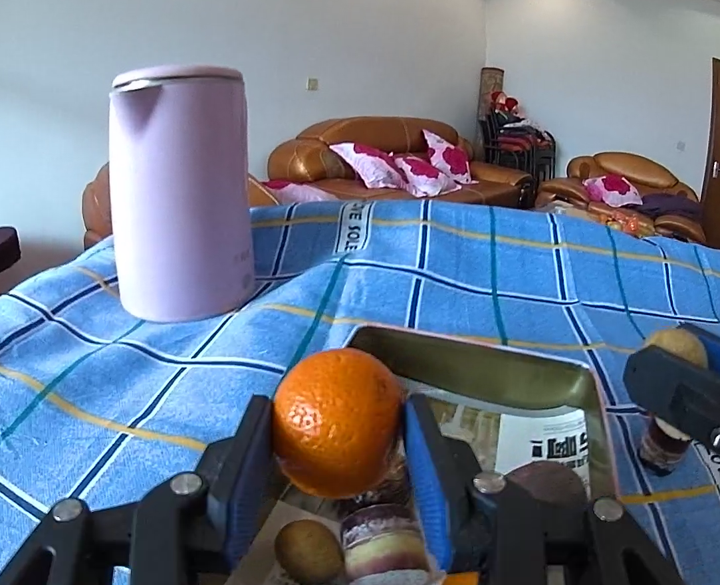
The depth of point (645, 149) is 314 centimeters.
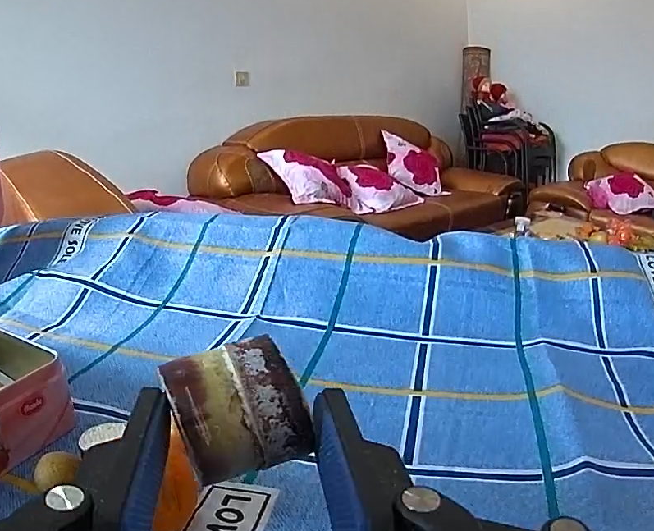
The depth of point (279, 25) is 289 centimeters.
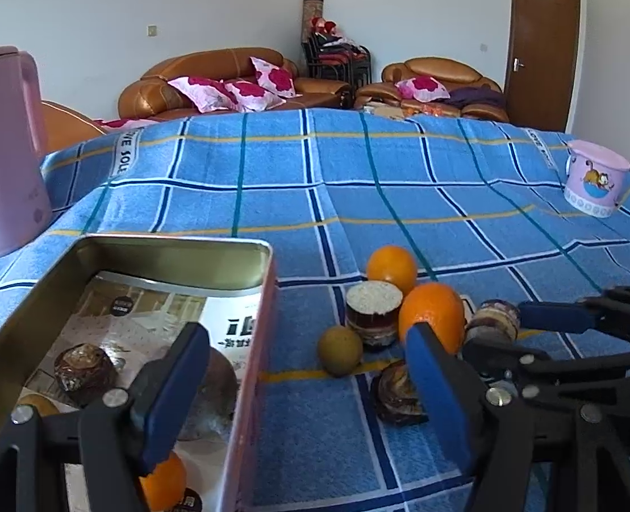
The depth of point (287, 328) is 22 centimeters.
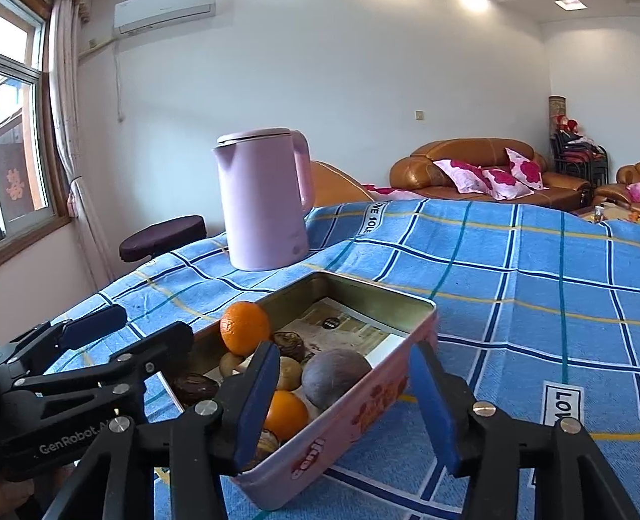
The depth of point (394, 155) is 257 centimeters.
